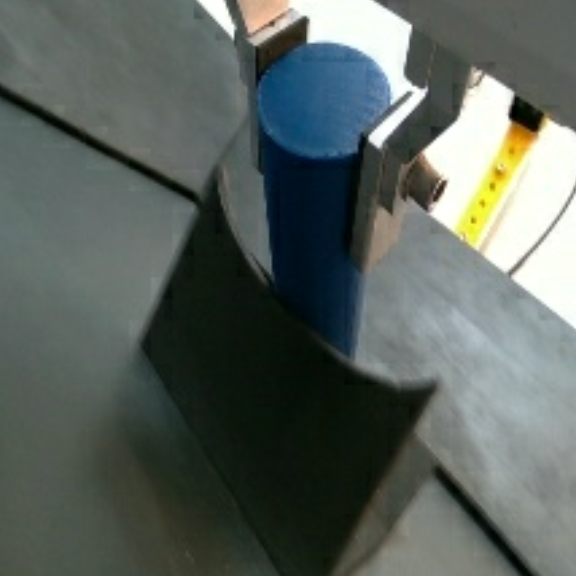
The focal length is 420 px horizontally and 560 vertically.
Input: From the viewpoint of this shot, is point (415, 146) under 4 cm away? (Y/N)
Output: N
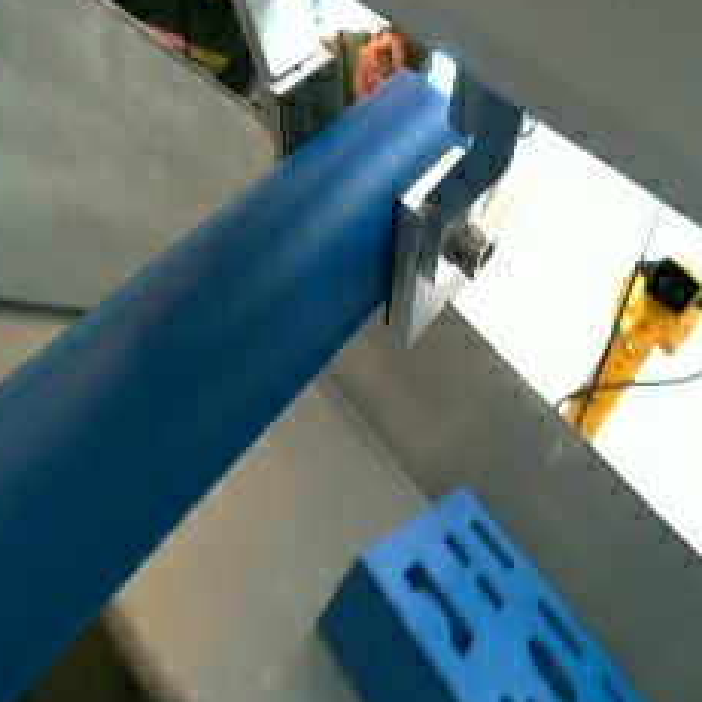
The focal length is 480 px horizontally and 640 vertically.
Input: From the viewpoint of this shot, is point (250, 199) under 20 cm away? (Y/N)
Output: Y
